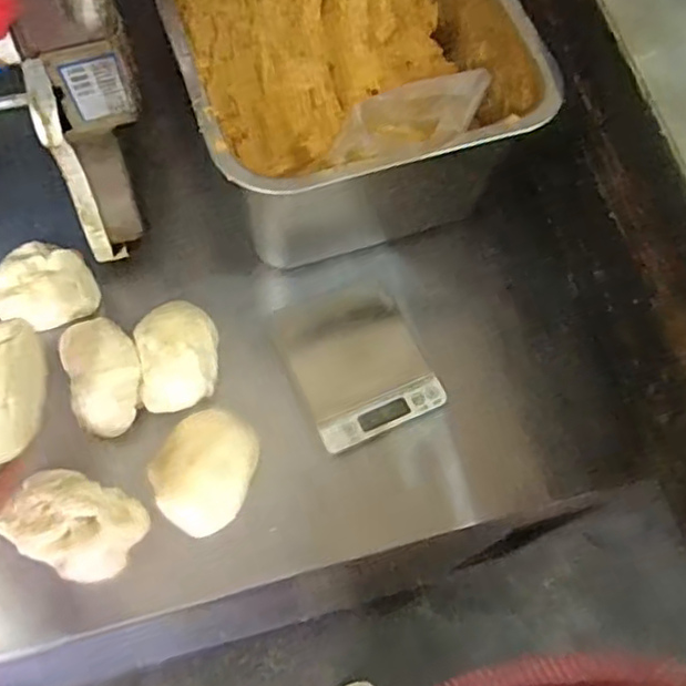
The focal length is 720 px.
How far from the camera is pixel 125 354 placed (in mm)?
549

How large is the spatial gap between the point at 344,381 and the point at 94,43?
0.947ft

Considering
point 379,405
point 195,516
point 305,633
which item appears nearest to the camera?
point 195,516

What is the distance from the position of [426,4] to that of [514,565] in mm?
1006

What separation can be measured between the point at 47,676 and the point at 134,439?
760 mm

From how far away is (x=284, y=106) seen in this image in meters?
0.627

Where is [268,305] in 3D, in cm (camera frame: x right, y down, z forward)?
(-6.9, -3.5, 66.8)

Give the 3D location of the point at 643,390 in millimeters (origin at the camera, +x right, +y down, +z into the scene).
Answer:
(224, 35, 542)

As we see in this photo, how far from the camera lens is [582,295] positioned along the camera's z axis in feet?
1.968

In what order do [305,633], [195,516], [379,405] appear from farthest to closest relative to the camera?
[305,633] > [379,405] > [195,516]

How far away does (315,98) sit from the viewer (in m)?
0.630

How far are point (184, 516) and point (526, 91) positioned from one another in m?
0.407

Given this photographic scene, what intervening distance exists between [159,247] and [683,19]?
1.669 ft

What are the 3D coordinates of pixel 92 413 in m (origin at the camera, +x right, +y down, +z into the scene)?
(-0.184, 0.052, 0.531)

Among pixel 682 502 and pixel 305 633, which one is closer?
pixel 682 502

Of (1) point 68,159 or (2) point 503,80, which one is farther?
(2) point 503,80

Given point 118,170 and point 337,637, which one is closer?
point 118,170

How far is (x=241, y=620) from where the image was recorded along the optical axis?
1251 millimetres

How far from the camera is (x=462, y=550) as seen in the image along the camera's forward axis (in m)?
1.271

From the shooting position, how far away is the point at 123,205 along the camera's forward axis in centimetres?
55.9

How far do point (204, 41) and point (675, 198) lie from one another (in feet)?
1.322

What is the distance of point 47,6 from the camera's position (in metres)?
0.361

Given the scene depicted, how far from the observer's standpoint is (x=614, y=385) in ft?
1.902
